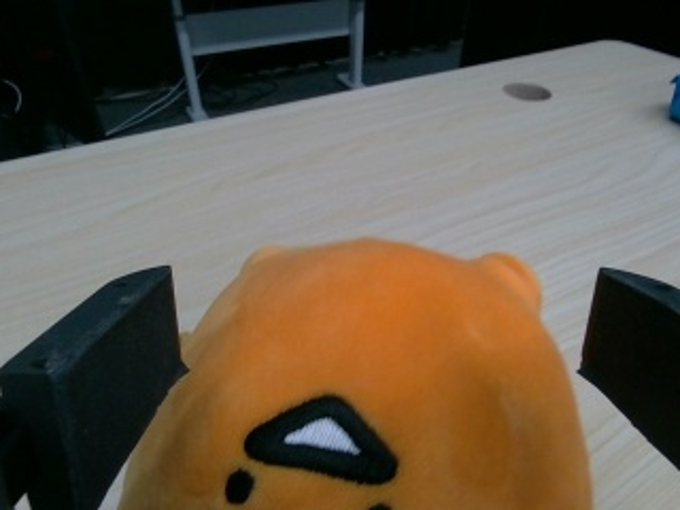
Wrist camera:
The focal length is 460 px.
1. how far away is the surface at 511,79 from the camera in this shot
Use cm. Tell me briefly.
Close to 50.9 cm.
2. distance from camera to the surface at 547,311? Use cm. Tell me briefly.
Depth: 25.5 cm.
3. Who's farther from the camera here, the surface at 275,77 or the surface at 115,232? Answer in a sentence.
I'd go with the surface at 275,77.
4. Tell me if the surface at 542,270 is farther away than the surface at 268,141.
no
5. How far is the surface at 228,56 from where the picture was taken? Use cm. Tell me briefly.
Approximately 225.2 cm.
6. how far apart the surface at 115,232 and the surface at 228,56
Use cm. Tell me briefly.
220.6 cm
